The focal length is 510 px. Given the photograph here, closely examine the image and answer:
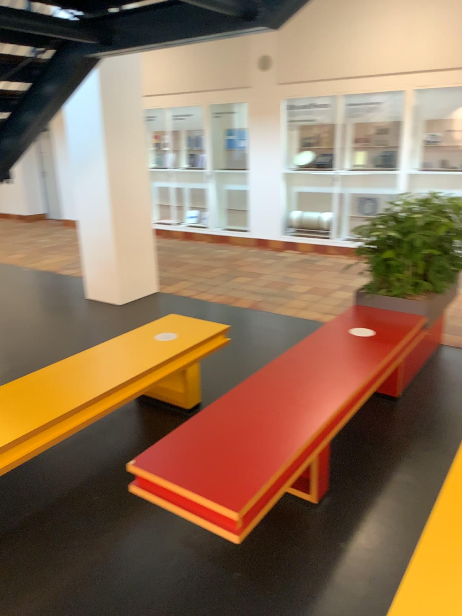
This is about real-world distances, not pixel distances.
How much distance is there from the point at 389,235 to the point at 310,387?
5.03 ft

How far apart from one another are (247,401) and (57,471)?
1.05 meters

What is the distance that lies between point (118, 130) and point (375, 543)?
14.0 ft

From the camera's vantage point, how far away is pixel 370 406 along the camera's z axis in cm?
314

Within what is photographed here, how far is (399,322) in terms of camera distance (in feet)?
10.5

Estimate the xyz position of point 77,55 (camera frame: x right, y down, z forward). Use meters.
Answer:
(-0.97, -1.55, 3.21)

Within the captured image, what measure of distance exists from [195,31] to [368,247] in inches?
72.6

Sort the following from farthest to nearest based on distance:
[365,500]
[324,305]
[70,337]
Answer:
[324,305] → [70,337] → [365,500]

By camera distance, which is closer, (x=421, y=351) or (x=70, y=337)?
(x=421, y=351)

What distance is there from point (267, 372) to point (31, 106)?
2.57 metres

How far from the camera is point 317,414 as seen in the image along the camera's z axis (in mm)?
2262

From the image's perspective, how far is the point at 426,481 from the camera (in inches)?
95.9

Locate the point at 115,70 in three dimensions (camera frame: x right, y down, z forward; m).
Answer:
(-1.09, -2.21, 4.85)

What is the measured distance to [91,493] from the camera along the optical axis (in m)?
2.41

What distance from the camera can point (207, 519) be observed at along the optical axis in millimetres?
1753

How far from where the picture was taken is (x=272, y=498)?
1.90 meters

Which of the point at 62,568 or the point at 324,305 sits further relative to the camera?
the point at 324,305

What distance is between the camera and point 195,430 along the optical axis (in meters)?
2.12

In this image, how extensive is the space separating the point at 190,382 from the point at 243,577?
134 cm

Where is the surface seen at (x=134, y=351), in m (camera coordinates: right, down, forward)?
(-0.54, 0.29, 2.91)

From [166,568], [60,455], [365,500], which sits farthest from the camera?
[60,455]

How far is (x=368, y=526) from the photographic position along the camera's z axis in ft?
7.11
